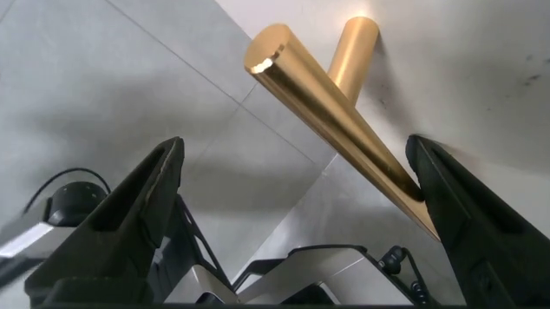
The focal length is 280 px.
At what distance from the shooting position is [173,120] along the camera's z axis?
23.47 inches

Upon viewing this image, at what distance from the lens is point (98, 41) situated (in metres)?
0.481

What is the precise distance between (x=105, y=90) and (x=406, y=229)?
2.367 feet

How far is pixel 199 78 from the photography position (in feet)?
1.859

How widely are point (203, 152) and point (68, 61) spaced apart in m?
0.304

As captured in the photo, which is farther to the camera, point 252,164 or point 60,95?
point 252,164

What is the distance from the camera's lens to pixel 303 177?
2.748ft

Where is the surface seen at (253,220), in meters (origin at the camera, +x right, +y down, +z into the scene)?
(-0.062, 0.196, 0.853)

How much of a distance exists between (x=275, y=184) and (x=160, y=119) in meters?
0.364

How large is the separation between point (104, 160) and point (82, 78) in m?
0.173

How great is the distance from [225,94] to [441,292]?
619 millimetres

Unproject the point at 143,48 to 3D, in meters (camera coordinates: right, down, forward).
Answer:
(-0.232, -0.188, 0.503)

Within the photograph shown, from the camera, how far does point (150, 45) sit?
50.6cm

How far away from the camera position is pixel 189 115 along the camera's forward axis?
604mm

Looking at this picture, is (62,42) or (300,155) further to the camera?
(300,155)

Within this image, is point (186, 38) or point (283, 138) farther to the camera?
point (283, 138)

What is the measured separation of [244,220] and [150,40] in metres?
0.536

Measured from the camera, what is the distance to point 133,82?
52.7 cm

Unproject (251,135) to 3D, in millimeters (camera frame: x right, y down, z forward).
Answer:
(-56, -45, 690)

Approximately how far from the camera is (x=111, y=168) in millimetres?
602

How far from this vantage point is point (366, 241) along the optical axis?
75.6 cm
